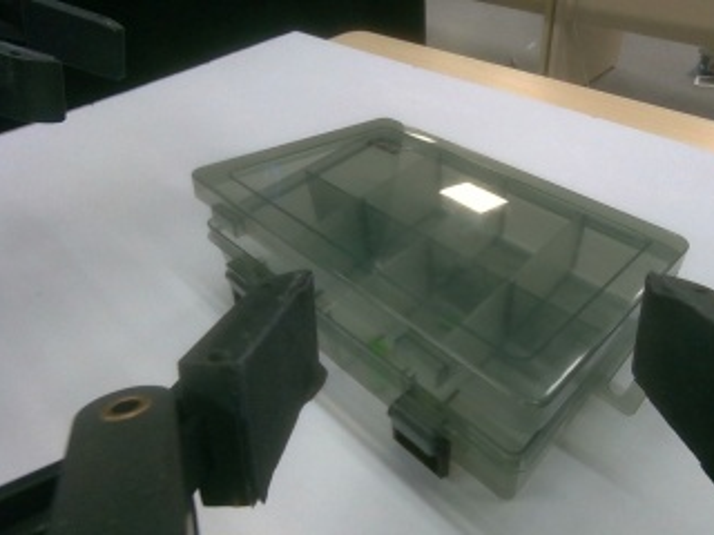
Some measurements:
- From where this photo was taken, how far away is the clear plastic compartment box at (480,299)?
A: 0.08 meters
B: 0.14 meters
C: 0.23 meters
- C
